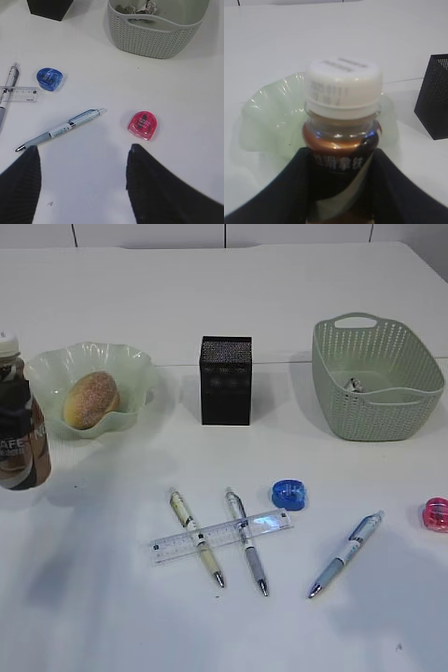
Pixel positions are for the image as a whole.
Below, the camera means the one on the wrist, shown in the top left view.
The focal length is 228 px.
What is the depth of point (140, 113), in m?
0.346
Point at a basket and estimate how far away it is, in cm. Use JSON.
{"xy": [153, 35], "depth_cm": 35.4}
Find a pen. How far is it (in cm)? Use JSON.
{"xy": [60, 129], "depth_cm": 34.7}
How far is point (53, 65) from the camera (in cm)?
42.0
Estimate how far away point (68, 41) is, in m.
0.447
